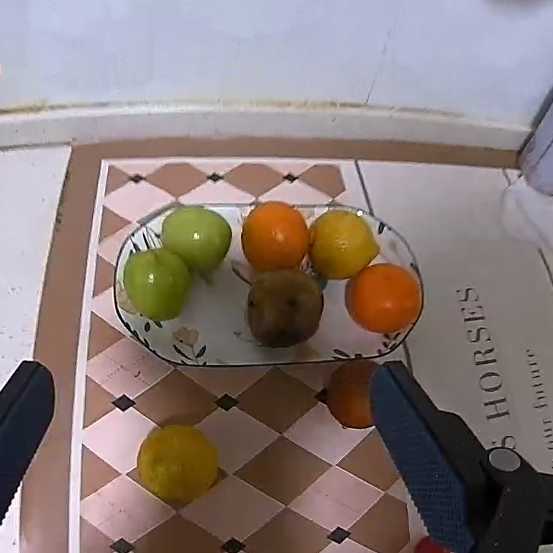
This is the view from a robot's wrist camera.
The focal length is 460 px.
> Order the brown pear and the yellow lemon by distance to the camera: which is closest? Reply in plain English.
Of the brown pear and the yellow lemon, the one in front from the camera's view is the yellow lemon.
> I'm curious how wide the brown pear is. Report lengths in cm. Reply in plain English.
The physical width of the brown pear comes out to 5.8 cm.
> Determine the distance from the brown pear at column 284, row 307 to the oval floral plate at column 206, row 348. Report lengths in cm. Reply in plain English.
The distance of the brown pear from the oval floral plate is about 7.9 cm.
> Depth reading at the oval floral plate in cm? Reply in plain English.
The oval floral plate has a depth from the camera of 36.7 cm.
